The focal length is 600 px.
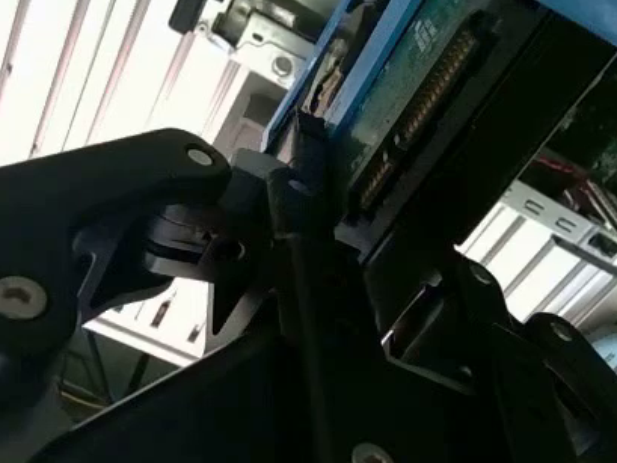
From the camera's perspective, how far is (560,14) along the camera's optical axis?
0.332 ft

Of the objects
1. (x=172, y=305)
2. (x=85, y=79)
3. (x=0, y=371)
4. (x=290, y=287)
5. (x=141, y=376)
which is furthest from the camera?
(x=141, y=376)

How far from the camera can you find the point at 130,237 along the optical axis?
101 mm

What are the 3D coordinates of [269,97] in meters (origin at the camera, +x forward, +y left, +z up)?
(0.473, 0.031, 0.107)

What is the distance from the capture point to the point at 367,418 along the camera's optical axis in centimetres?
7.1

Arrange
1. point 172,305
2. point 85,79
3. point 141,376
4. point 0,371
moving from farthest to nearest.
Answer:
point 141,376, point 172,305, point 85,79, point 0,371

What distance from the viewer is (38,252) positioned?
7.6cm

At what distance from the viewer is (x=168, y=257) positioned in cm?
10.7

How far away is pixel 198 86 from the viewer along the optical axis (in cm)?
47.7

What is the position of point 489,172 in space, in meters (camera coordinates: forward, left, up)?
(0.118, -0.036, 0.012)

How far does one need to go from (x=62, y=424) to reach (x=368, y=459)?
0.04m

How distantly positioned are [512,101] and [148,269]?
0.239 ft

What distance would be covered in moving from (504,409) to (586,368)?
1.46 inches

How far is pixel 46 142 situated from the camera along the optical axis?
1.685 feet

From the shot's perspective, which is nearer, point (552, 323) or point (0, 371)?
point (0, 371)

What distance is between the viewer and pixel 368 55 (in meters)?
0.15

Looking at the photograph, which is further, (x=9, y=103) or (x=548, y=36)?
(x=9, y=103)

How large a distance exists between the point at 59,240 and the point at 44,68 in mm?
455

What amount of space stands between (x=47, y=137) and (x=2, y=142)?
41mm

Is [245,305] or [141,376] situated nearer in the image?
[245,305]

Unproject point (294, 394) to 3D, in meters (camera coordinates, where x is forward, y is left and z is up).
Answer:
(0.075, 0.002, -0.020)

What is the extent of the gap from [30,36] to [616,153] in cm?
46.9

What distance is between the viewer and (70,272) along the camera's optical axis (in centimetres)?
7.6
